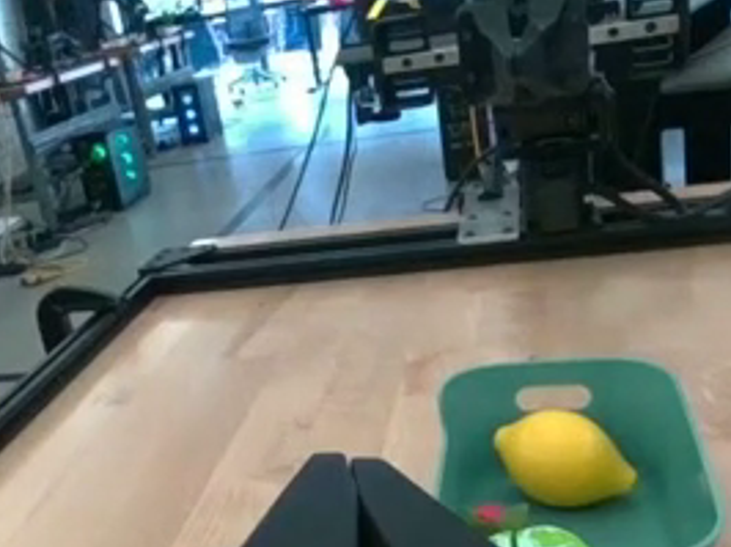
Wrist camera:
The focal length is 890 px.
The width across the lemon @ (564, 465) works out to 4.4 centimeters.
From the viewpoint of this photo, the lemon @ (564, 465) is 38.8 centimeters away.
